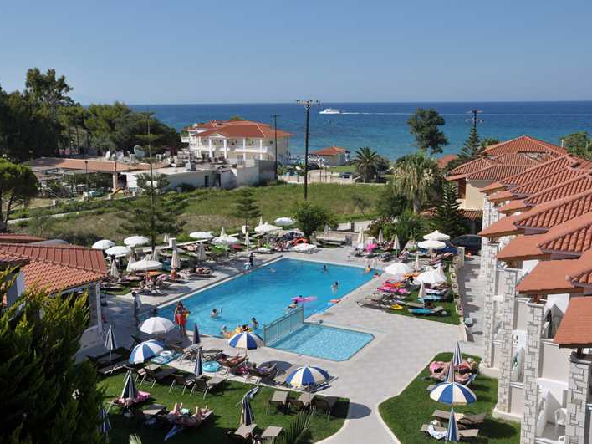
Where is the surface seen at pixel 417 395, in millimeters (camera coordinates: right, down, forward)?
(3432, 4910, 16531)

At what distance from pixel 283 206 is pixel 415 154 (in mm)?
13593

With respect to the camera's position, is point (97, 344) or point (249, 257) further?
point (249, 257)

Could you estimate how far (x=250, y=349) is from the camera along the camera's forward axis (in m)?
18.1

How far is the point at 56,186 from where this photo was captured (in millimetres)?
57714

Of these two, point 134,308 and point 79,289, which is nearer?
point 79,289

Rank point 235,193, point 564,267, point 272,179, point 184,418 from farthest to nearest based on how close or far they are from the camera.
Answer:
point 272,179, point 235,193, point 184,418, point 564,267

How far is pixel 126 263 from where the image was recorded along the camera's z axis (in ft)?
105

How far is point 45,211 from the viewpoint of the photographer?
43.4 meters

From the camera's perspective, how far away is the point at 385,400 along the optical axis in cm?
1635

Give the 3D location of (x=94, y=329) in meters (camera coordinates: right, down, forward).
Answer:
(-7.20, 3.83, 20.71)

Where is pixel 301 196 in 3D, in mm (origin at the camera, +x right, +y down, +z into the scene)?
(514, -2485, 55899)

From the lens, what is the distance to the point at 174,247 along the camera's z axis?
101 ft

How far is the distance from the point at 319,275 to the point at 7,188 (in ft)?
70.0

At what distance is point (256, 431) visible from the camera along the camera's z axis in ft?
46.7

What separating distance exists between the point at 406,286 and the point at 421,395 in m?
11.3

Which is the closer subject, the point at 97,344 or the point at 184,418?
the point at 184,418

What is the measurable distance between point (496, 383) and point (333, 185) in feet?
151

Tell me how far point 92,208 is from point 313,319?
28913 mm

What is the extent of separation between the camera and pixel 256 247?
36299 millimetres

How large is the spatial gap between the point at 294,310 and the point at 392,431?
9.71 m

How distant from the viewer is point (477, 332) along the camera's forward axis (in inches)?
865

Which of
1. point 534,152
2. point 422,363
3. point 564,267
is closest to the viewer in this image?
point 564,267
